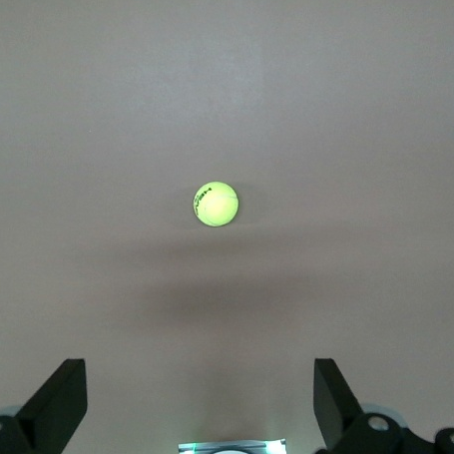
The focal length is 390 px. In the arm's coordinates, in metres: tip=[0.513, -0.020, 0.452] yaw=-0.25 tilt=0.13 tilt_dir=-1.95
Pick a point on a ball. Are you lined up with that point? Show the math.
Ball: pixel (217, 199)
Spot straight below the gripper: (222, 201)
Gap right in the picture ≈ -0.008 m
Gap up in the picture ≈ 0.004 m
Picture right, in the arm's axes = (cos(yaw), sin(yaw)) = (cos(-0.25), sin(-0.25)) = (0.969, -0.247)
Picture up, in the arm's axes = (-sin(yaw), cos(yaw)) = (0.247, 0.969)
Move = gap right · picture right + gap up · picture up = -0.008 · (0.969, -0.247) + 0.004 · (0.247, 0.969) = (-0.007, 0.006) m
Target = tip + move = (0.513, -0.020) + (-0.007, 0.006) = (0.506, -0.014) m
Distance to move = √((-0.007)² + 0.006²) = 0.009 m
Lined up (within 0.02 m)? 0.009 < 0.02, so yes
